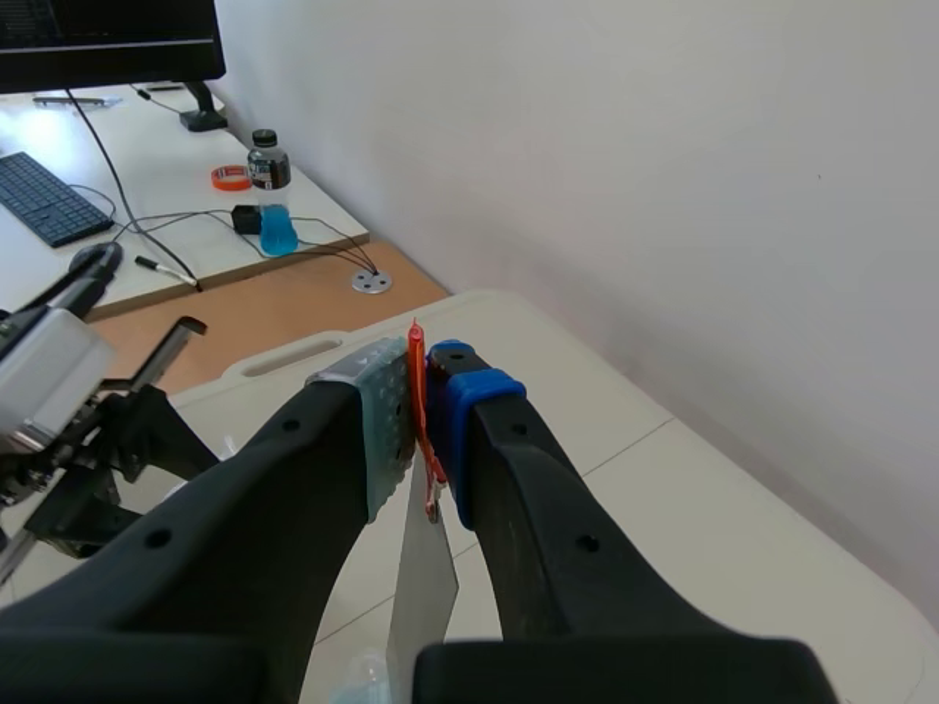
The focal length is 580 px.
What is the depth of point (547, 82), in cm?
70.8
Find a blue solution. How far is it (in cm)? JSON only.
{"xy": [279, 235], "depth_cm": 108.0}
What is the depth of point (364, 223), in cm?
123.0
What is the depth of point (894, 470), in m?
0.543
